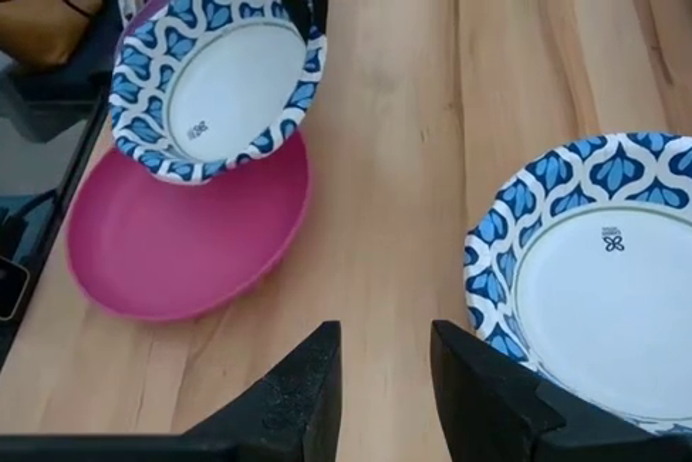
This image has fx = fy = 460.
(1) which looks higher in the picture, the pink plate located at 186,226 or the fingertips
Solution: the pink plate located at 186,226
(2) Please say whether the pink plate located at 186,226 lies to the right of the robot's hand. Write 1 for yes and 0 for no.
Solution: 0
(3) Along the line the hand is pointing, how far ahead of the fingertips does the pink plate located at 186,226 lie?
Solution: 9.7 in
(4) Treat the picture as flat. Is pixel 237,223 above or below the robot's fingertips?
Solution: above
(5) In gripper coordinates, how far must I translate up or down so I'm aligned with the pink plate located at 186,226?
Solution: down 1.8 in
